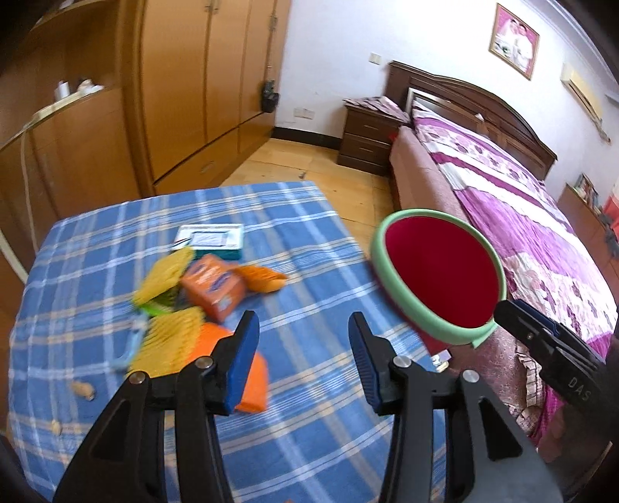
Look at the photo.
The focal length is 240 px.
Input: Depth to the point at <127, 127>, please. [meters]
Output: ~0.551 meters
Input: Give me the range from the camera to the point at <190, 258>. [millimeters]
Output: ~241 millimeters
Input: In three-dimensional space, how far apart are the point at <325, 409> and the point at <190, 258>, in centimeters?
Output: ~20.9 centimeters
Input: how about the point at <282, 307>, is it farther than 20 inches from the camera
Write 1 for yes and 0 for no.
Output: 0
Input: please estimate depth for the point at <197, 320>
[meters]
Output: ~0.178 meters
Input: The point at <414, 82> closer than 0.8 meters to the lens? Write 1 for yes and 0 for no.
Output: 0
